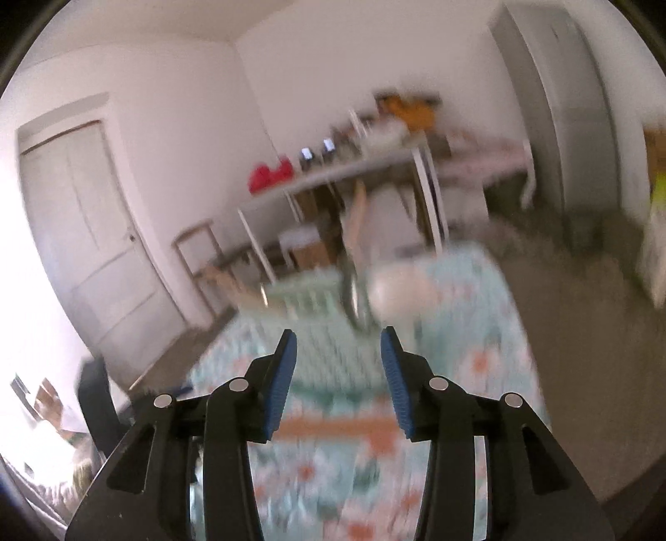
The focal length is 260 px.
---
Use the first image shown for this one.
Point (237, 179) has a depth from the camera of 2.11 m.
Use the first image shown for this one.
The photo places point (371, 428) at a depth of 0.24 m.
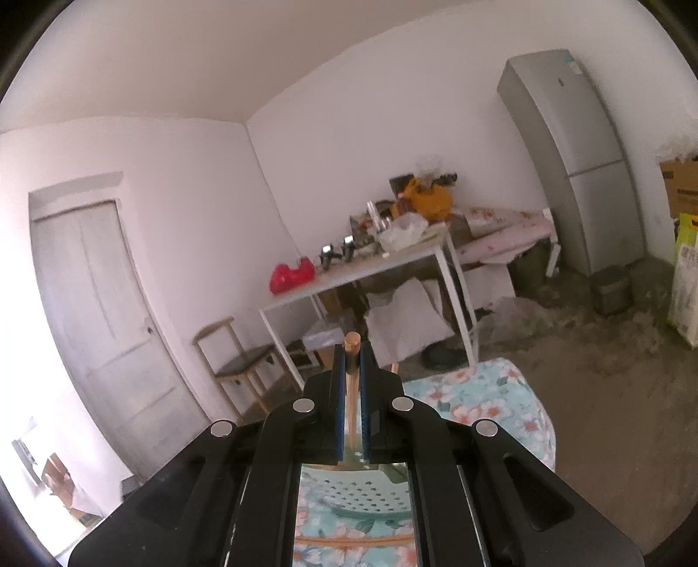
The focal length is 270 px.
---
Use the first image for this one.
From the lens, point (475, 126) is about 1.65 m away.
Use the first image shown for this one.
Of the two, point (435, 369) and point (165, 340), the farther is point (165, 340).
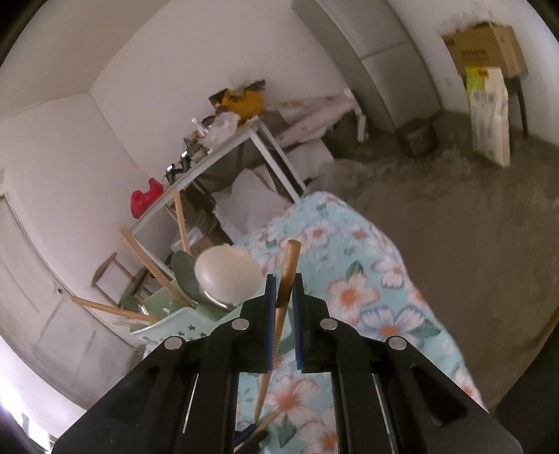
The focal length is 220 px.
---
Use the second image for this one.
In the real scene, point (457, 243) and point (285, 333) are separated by 1.67 m, point to point.
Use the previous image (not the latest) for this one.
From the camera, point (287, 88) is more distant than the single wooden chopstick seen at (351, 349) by 2.15 m.
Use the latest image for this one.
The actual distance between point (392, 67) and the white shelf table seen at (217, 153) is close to 1.53 m.
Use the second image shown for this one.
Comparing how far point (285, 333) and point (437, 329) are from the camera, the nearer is point (437, 329).
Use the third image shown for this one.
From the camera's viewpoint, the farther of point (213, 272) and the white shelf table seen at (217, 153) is the white shelf table seen at (217, 153).
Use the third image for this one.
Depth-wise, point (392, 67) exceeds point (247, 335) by 1.16 m.
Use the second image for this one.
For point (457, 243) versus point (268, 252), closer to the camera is point (457, 243).
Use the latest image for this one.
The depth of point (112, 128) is 1.95 m.
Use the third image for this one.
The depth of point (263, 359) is 0.06 m.
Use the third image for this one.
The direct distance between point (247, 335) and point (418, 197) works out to 1.17 m.
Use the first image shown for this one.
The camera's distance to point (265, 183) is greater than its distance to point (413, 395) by 1.35 m.
